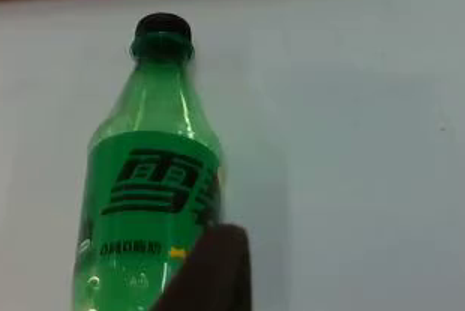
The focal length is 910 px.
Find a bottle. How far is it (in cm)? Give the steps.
Location: (152, 184)
Opposite edges: (85, 188), (218, 203)
Size in the image = √((218 - 85)² + (203 - 188)²) = 134 px
Real size ≈ 5.6 cm
Distance from the camera = focal length × real size / size in the image = 910 × 5.6 / 134 = 38.0 cm
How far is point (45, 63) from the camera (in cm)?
49.7
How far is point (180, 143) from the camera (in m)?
0.393
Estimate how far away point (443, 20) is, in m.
0.503
